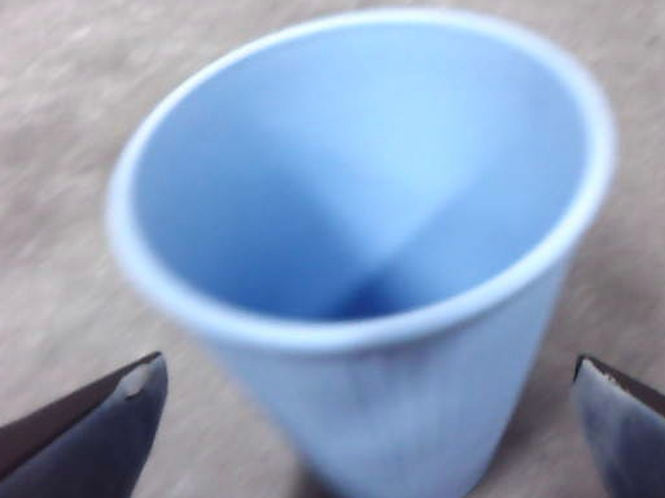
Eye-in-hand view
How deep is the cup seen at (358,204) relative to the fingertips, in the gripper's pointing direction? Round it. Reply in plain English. The remaining forward travel before the fingers are even with the cup seen at (358,204) is 0.03 m.
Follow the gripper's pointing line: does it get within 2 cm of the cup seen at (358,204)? no
